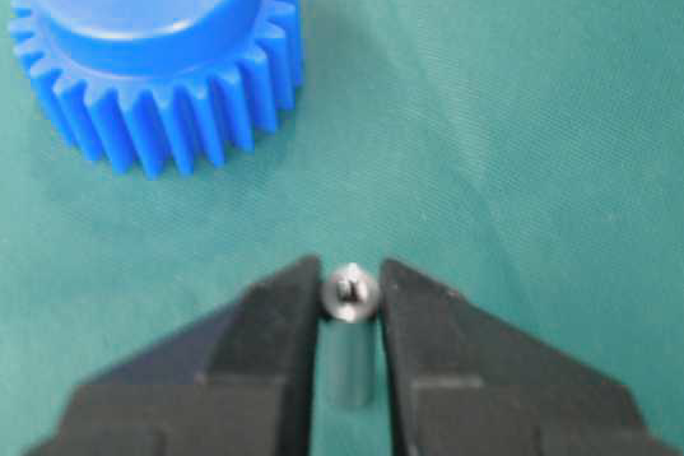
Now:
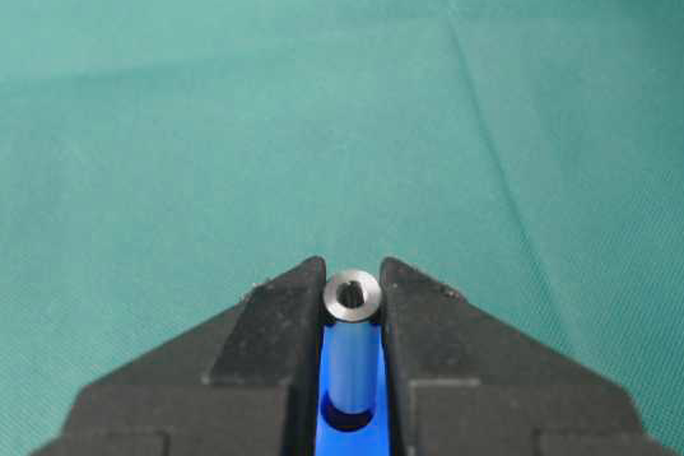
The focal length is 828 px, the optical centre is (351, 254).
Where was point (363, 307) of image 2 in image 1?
moved
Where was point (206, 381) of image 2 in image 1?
on the gripper
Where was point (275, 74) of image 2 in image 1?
out of view
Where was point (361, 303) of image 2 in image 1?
moved
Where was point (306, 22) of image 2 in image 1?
out of view
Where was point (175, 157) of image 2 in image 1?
out of view
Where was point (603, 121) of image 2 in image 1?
out of view
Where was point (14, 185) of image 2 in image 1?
out of view
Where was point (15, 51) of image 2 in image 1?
out of view
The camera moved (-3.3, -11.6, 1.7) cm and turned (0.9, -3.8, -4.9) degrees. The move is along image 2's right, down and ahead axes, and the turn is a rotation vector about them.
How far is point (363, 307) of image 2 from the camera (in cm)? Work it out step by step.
In image 1: it moved, so can't triangulate
Depth: about 14.2 cm
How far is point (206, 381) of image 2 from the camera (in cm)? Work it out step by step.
In image 1: it moves with the camera, so can't triangulate
Depth: about 9.4 cm
